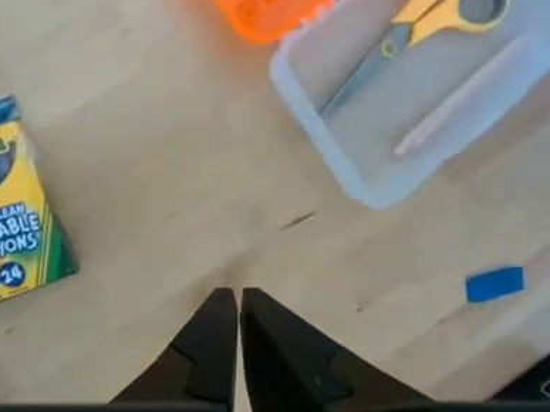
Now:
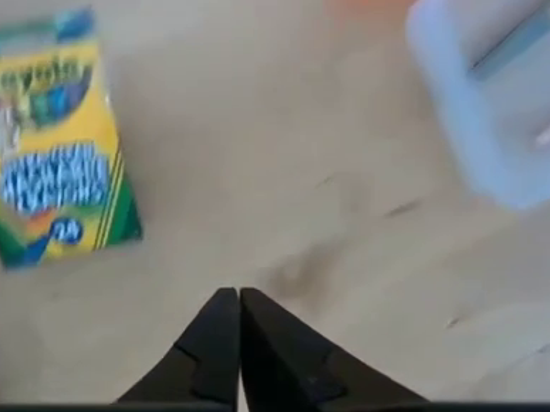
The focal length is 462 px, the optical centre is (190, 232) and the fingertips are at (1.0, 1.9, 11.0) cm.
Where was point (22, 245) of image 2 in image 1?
out of view
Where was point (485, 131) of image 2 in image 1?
[341, 154]
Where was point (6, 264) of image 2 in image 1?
out of view
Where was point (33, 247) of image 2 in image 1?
out of view
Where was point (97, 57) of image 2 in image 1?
[19, 133]
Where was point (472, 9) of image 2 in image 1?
[318, 60]
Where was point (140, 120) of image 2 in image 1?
[64, 177]
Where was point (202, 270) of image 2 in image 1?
[135, 292]
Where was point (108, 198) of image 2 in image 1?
[42, 243]
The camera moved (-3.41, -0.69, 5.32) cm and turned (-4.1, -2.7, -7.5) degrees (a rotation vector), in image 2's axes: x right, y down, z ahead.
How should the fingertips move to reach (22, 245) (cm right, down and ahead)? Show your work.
In image 1: out of view, so can't triangulate
Depth ~ 21.7 cm
Right of the camera = (x - centre x) * depth / focal length = (22 - 190) * 21.7 / 462 = -7.9 cm
Down from the camera = (y - centre y) * depth / focal length = (245 - 232) * 21.7 / 462 = 0.6 cm
From the fingertips = (right, down, depth) - fingertips = (-7.9, 0.6, 21.7) - (1.0, 1.9, 11.0) = (-8.9, -1.3, 10.7) cm
Would closing now pinch that exact spot? no
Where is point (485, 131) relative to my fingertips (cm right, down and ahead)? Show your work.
In image 1: (341, 154)
Lens distortion: small
With the camera's turn undone = (341, 154) rotated by (4.1, 2.7, 7.5) degrees = (379, 141)
Parallax in x = 379 - 485 = -106 px
Pixels from centre = 379 - 190 = 189 px
Depth = (focal length * move right - pixels from centre * move ahead) / parallax = (462 * (-3.41) - 189 * 5.32) / (-106) = (-1575.42 - 1005.48) / (-106) = -2580.9 / (-106) = 24.3 cm
Right of the camera ~ 15.7 cm
Down from the camera ~ -5.4 cm
From the fingertips = (right, down, depth) - fingertips = (15.7, -5.4, 24.3) - (1.0, 1.9, 11.0) = (14.7, -7.3, 13.3) cm
Would closing now pinch that exact spot? no
